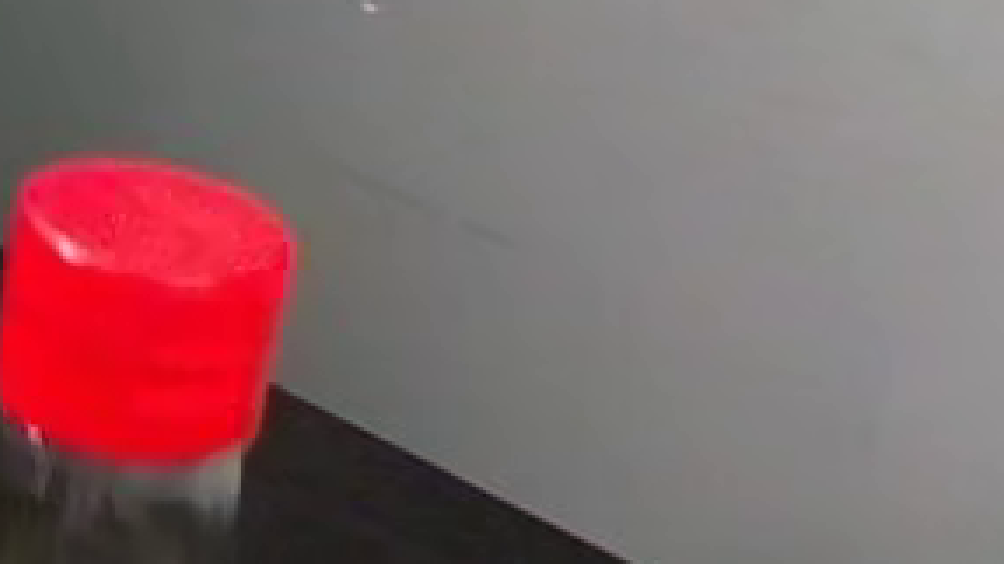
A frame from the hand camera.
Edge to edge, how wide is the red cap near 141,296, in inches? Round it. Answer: 1 inch
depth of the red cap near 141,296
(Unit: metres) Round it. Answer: 0.13 metres
